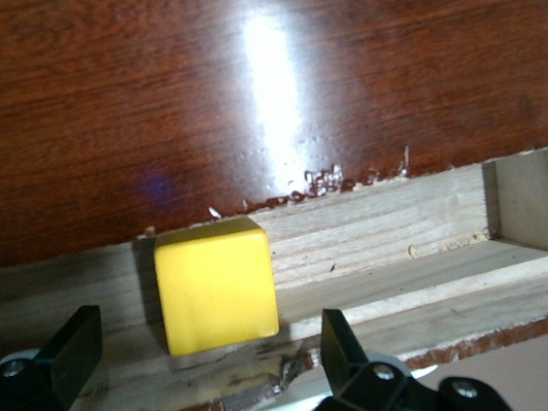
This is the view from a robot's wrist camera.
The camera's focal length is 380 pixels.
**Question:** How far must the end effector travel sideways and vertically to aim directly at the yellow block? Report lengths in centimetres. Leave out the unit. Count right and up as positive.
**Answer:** 0.0, 2.3

